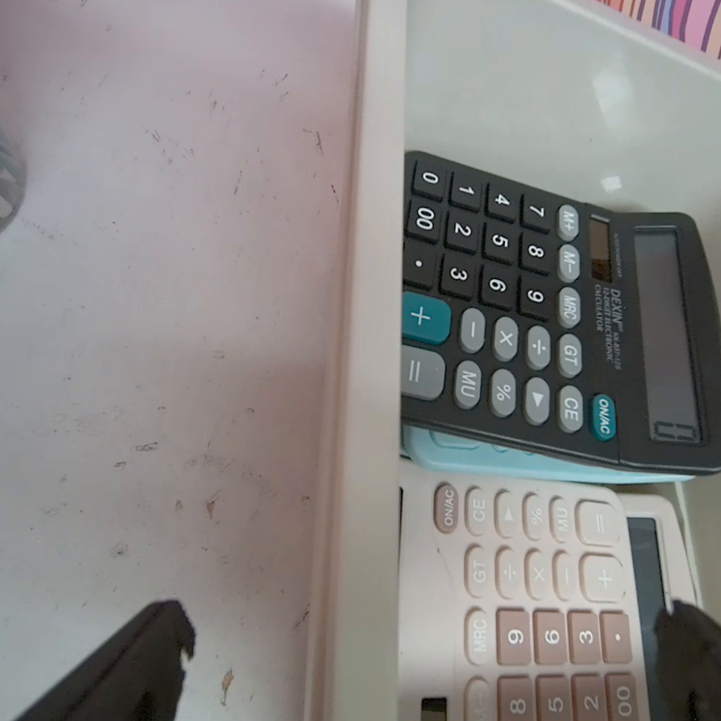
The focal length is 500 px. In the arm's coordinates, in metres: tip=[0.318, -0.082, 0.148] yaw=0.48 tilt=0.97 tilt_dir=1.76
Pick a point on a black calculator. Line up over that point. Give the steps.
Black calculator: at (553, 314)
Going straight down, the gripper lands at: (409, 631)
Error right in the picture ≈ 0.084 m
Error up in the picture ≈ 0.107 m
Picture right, in the arm's axes = (cos(yaw), sin(yaw)) = (cos(0.48), sin(0.48)) = (0.887, 0.462)
Picture up, in the arm's axes = (-sin(yaw), cos(yaw)) = (-0.462, 0.887)
Move = error right × picture right + error up × picture up = 0.084 × (0.887, 0.462) + 0.107 × (-0.462, 0.887) = (0.025, 0.134) m
New position = tip + move = (0.318, -0.082) + (0.025, 0.134) = (0.343, 0.052) m
Length of the move = √(0.025² + 0.134²) = 0.136 m
Lined up already (within 0.02 m)? 0.136 ≥ 0.02, so no
